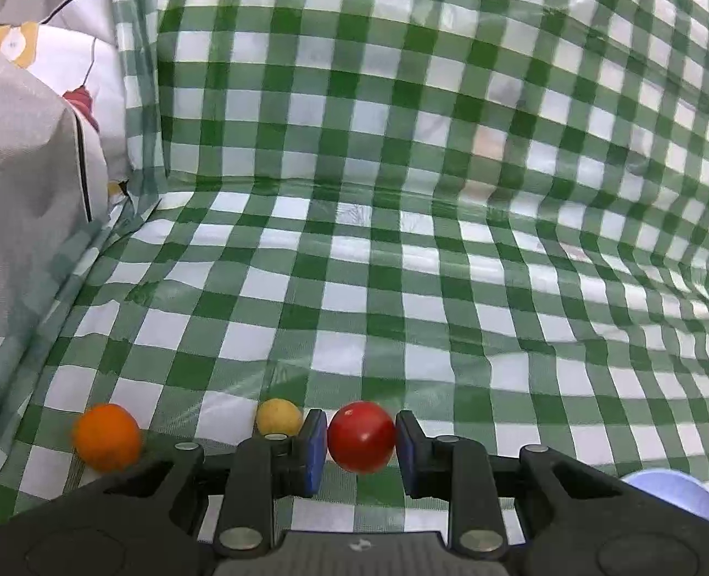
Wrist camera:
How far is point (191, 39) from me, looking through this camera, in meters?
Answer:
Roughly 0.311m.
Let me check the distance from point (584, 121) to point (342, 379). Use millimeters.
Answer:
Estimated: 359mm.
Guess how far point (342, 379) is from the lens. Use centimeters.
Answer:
Looks like 25.0cm.
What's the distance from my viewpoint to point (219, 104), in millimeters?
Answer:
Approximately 349mm.
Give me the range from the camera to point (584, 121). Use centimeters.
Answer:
Somewhere near 35.6cm.
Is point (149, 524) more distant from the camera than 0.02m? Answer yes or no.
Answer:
Yes
